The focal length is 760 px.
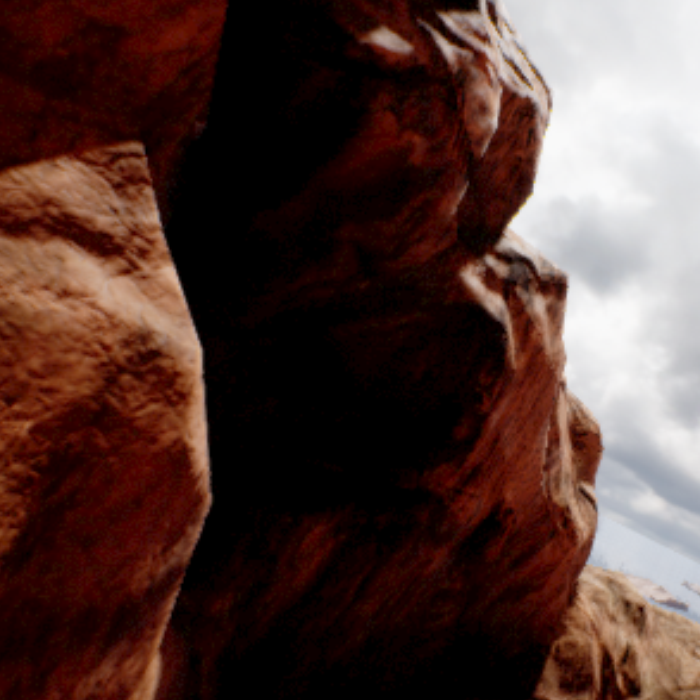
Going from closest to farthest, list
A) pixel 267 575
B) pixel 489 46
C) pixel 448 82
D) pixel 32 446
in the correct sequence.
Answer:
pixel 32 446 → pixel 267 575 → pixel 448 82 → pixel 489 46

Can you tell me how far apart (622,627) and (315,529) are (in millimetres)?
11250

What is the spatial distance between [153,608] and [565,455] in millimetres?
10348

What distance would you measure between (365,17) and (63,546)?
17.7 ft

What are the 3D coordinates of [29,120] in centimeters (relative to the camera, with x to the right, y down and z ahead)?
(-149, -108, 431)

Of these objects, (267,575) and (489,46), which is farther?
(489,46)

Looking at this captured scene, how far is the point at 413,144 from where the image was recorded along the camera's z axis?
24.7ft

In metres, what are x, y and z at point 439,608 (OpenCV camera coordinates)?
(1.34, 3.79, 10.72)

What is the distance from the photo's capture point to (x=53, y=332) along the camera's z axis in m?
3.82

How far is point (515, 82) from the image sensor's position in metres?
9.98

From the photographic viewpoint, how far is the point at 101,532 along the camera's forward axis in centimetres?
392

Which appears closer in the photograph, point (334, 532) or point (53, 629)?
point (53, 629)

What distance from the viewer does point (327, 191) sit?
7.56m

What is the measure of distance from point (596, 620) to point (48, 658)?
12.7 m

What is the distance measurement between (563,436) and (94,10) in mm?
10764

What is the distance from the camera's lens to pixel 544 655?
11.9 metres

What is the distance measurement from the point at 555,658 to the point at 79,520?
10348 mm

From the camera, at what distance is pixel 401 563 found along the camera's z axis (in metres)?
8.80

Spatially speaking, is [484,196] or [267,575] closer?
[267,575]

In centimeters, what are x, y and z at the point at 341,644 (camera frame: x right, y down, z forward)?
(-5, 354, 895)

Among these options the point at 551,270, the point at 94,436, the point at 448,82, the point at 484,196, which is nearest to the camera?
the point at 94,436

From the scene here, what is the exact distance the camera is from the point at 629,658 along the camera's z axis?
14.5 m

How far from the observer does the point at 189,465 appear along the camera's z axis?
14.5 feet
